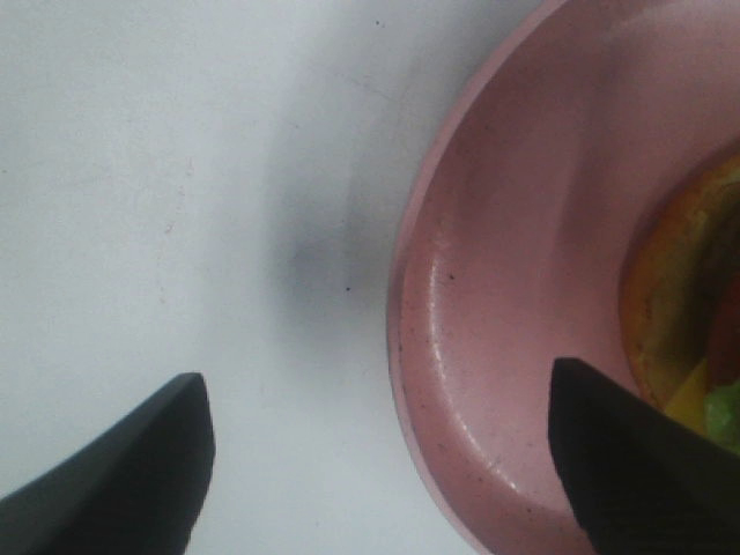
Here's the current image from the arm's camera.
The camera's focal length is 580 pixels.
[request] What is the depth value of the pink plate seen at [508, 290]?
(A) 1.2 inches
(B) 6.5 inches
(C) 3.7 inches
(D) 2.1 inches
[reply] (B)
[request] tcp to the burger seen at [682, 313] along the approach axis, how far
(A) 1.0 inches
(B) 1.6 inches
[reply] (B)
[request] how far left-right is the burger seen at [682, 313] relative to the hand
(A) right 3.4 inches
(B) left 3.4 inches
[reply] (A)
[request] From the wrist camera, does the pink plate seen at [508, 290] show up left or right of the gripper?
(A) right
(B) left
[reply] (A)
